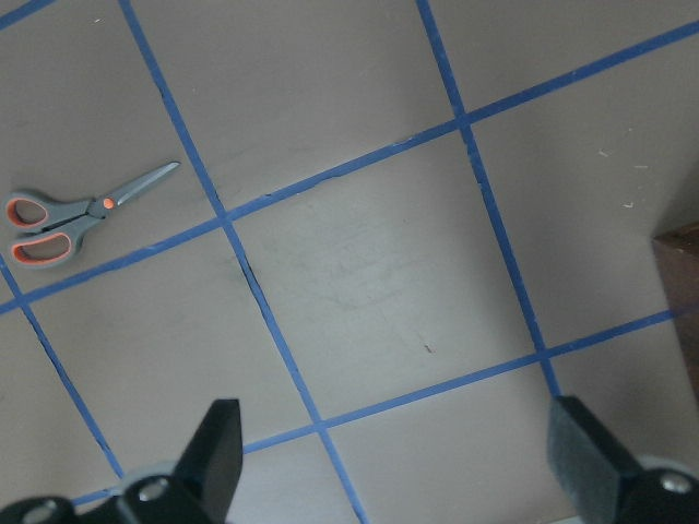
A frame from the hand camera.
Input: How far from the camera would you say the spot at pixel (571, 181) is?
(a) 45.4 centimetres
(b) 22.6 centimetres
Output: a
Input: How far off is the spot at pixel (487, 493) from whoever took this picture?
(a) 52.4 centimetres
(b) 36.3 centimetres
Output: a
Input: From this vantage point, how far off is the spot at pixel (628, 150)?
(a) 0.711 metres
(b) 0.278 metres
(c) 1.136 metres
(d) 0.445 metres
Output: d
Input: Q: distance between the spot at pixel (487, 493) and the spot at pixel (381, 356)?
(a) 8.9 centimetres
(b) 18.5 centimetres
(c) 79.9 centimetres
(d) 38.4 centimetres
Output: b
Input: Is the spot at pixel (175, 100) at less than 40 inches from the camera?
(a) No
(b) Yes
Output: b
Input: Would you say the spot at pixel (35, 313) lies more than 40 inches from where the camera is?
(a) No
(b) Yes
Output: a
